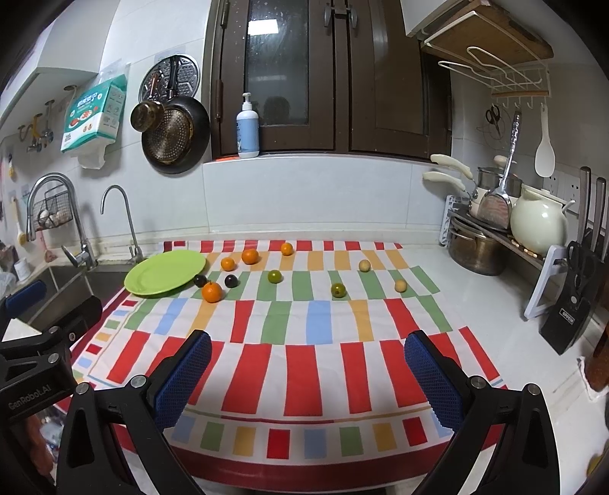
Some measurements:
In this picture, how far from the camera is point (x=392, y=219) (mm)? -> Roughly 659 millimeters.
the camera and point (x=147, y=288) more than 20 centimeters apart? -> yes
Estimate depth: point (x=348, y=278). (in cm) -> Estimated at 50.2 centimeters.
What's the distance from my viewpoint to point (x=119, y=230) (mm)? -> The camera is 629 millimeters from point (x=119, y=230).
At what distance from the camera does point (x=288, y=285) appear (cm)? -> Around 48.0 centimeters.
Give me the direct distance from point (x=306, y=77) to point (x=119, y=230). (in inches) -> Around 31.3 inches, point to point.
